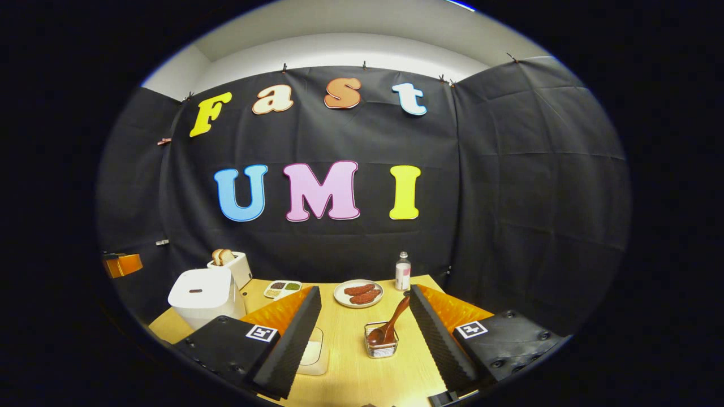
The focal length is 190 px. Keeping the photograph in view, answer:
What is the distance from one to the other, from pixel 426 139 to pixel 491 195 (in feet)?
1.650

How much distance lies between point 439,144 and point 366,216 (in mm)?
636

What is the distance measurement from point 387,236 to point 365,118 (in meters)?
0.703

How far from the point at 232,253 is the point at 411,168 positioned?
1041 mm

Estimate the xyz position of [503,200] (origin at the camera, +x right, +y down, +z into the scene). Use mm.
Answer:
(701, -39, 706)

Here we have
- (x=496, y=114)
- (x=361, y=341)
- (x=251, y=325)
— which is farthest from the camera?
(x=496, y=114)

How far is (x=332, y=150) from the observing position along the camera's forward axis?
82.5 cm

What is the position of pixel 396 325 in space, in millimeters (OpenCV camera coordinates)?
(103, 415, 445)

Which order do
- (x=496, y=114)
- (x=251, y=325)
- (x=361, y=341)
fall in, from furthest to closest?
1. (x=496, y=114)
2. (x=361, y=341)
3. (x=251, y=325)

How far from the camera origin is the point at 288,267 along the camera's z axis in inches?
32.47

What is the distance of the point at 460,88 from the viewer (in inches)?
34.01

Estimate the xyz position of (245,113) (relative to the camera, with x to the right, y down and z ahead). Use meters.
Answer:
(-0.620, -0.561, 0.674)

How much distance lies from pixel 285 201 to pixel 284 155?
0.826ft

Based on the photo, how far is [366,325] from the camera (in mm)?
382

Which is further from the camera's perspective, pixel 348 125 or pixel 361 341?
pixel 348 125

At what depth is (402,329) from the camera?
42.2cm

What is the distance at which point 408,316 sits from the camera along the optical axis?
48.4 centimetres

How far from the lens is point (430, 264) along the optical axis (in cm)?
95.0

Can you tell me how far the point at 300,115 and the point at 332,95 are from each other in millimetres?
227

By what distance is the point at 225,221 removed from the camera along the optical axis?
73.2 centimetres

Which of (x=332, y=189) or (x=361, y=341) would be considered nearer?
(x=361, y=341)

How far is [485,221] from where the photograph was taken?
2.615 ft

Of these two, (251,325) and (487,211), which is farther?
(487,211)
